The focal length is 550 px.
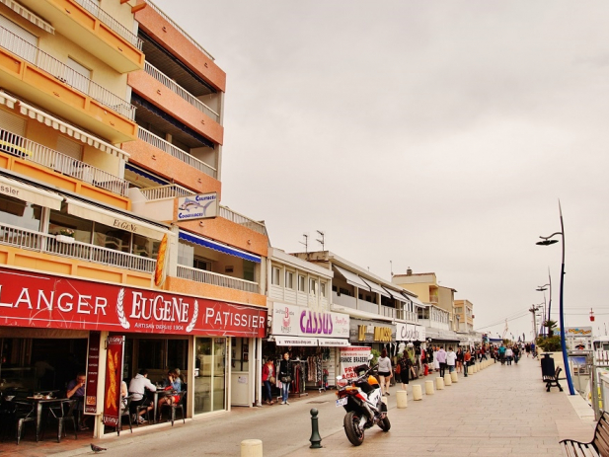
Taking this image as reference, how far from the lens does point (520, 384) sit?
82.3 feet

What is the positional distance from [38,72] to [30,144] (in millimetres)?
1931

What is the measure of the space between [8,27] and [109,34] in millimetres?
3001

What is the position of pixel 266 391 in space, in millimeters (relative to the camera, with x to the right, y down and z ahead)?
(-1378, 5996, 20118)

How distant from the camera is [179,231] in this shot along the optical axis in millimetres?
16708

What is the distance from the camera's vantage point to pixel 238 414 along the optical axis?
1765cm

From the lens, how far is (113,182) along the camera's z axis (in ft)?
55.6

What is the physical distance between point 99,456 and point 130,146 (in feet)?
34.6

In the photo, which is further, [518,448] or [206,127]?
[206,127]

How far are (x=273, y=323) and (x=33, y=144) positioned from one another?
10.2m

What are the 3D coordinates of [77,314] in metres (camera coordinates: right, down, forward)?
(-5.08, 1.92, 12.35)

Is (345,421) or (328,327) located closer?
(345,421)

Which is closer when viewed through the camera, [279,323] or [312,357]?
[279,323]

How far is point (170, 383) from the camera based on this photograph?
15834 millimetres

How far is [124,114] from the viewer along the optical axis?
58.5ft

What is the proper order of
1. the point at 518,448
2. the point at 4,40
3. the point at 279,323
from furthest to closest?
the point at 279,323
the point at 4,40
the point at 518,448

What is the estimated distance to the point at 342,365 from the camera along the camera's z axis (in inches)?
1026

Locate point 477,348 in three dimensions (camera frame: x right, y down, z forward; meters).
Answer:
(17.68, 12.32, 55.40)

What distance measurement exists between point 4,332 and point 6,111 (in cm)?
580

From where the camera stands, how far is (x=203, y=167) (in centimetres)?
2328

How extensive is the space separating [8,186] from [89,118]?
17.4 feet

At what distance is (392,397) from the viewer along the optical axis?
21406 millimetres

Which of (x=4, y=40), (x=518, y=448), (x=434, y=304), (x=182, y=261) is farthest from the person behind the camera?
(x=434, y=304)
